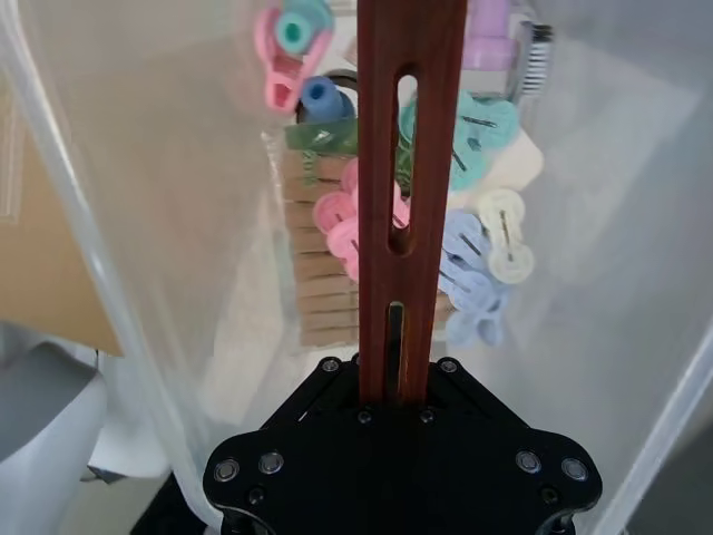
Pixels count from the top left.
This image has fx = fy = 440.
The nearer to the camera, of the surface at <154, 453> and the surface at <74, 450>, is the surface at <74, 450>.
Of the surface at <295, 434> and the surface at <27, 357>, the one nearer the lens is the surface at <295, 434>.
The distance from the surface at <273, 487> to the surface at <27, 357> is 576 millimetres.
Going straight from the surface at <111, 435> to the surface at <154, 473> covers 201 millimetres.
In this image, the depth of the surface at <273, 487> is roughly 104 millimetres.
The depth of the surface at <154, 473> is 949 millimetres.
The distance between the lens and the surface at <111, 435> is 804 millimetres.
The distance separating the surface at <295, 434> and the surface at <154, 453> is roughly 938 millimetres.
